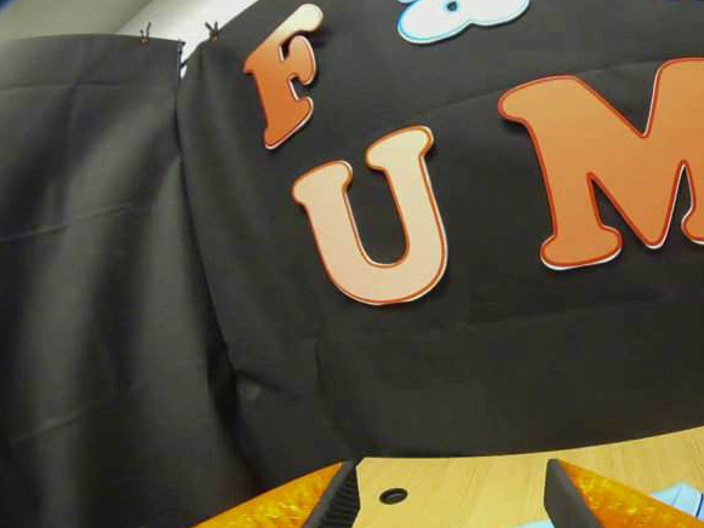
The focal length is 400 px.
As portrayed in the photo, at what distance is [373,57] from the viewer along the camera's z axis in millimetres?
622

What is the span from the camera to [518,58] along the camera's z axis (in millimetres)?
482

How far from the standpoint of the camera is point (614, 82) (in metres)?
0.406

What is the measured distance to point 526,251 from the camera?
53.4cm

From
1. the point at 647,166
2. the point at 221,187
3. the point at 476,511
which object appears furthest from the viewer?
the point at 221,187

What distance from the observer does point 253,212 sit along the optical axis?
2.791 ft

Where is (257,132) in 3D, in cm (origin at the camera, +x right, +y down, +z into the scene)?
(-22.4, -33.1, 81.2)

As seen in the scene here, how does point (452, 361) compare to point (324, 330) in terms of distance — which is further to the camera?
point (324, 330)

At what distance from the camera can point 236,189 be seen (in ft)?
2.865

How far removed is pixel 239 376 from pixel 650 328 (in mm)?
895

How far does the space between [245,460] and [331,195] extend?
0.763 metres

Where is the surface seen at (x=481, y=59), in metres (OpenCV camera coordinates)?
(0.179, -0.376, 0.515)

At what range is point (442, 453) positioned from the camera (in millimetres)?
700

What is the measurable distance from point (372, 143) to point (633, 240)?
18.10 inches

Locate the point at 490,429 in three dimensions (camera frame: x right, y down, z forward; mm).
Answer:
(247, 353, 630)

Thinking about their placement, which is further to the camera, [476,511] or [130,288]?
[130,288]

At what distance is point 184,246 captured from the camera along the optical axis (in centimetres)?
94.1

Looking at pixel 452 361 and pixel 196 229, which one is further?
pixel 196 229

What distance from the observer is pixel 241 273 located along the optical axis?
887 mm

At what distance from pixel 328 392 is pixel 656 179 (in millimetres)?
787

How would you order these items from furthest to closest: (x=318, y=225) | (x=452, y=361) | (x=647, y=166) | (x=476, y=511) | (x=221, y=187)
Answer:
1. (x=221, y=187)
2. (x=318, y=225)
3. (x=452, y=361)
4. (x=476, y=511)
5. (x=647, y=166)

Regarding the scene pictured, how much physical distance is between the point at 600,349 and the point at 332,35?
82.7cm

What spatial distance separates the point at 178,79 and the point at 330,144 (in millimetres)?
692
